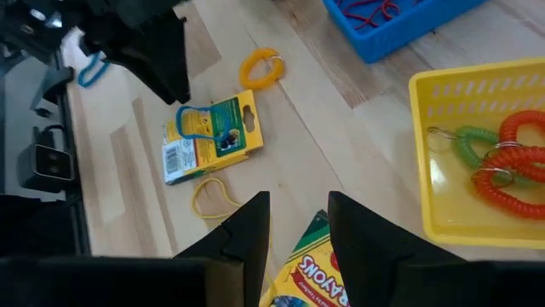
Would a rule saying the gripper must be to the left of the orange coil @ column 524, row 156, in the camera's view, be satisfied? -> Yes.
Is a rightward sweep from the image centre the one that risks meeting the yellow bin @ column 466, row 96? -> Yes.
Starting from the middle of the photo, should the arm slide left or right to touch the orange coil @ column 524, row 156? -> Right.
